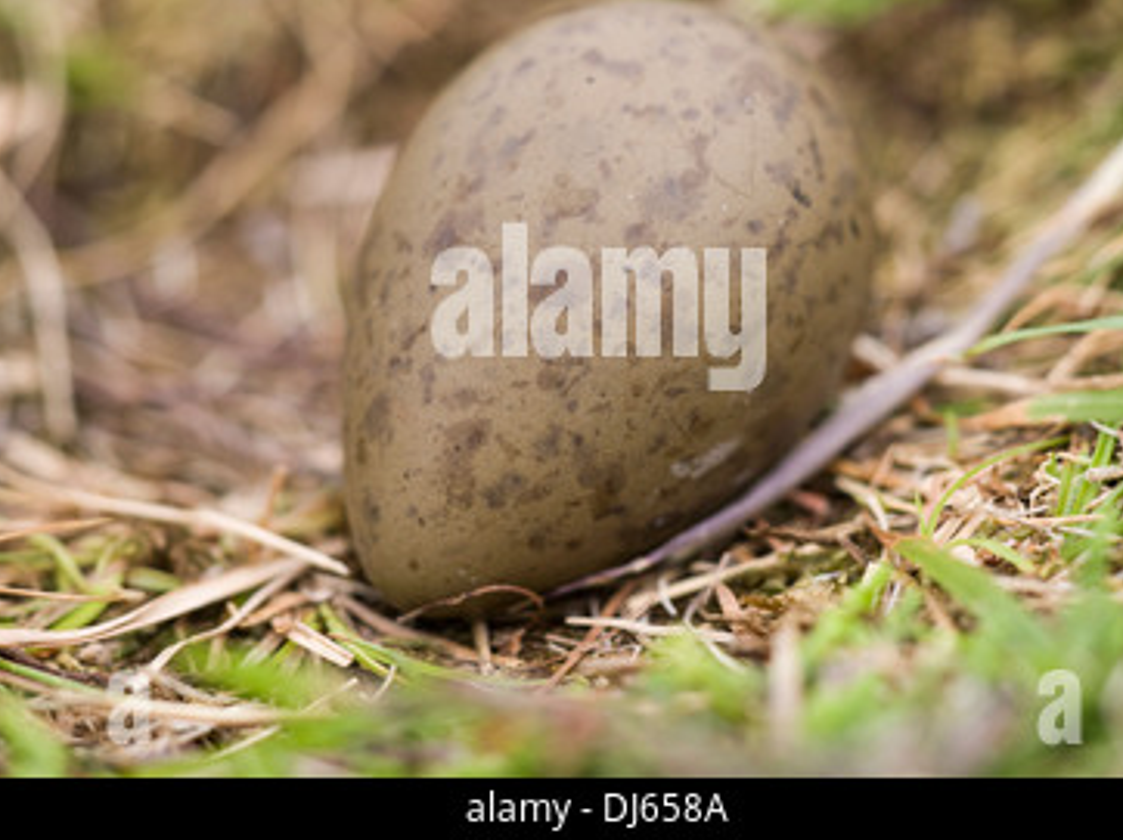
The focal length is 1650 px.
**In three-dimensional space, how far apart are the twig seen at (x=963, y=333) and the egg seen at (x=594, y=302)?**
1.8 inches

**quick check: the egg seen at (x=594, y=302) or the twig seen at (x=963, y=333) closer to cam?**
the egg

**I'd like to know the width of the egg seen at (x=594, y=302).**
1.7 inches

